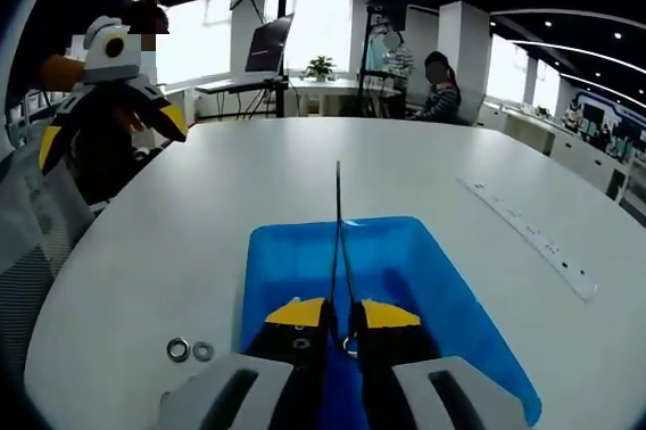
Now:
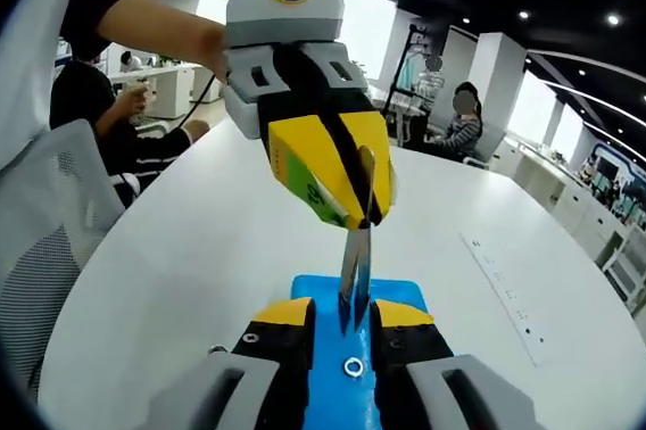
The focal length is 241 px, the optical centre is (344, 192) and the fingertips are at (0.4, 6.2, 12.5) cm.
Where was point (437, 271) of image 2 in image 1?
[443, 216]
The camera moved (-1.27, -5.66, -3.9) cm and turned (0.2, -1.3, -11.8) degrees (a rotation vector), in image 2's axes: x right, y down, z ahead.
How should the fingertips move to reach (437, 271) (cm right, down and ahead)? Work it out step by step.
Match in image 1: (443, 216)
Lens distortion: too large to triangulate
Depth ~ 31.6 cm
Right of the camera ~ 13.4 cm
Down from the camera ~ 11.4 cm
From the fingertips = (right, down, depth) - fingertips = (13.4, 11.4, 31.6) - (0.4, 6.2, 12.5) = (13.0, 5.2, 19.1) cm
Is that point where the fingertips would close? no
